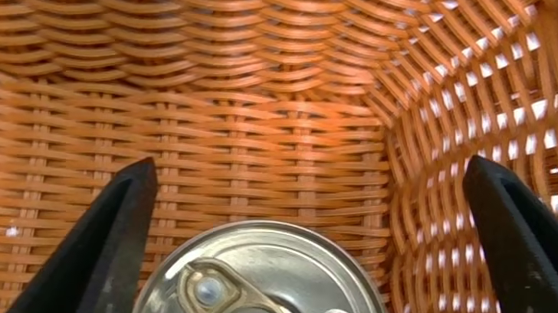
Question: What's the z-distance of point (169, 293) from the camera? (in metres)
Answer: Point (169, 293) appears at a camera distance of 0.128 metres.

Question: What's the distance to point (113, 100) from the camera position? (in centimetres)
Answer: From where the picture was taken, point (113, 100) is about 17.7 centimetres away.

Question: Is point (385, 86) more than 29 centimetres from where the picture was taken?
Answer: No.

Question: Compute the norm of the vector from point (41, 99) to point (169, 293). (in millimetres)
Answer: Measured point to point, point (41, 99) and point (169, 293) are 91 millimetres apart.

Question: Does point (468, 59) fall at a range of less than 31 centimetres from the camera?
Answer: Yes.

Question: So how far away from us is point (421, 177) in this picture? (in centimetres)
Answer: Point (421, 177) is at a depth of 16.6 centimetres.

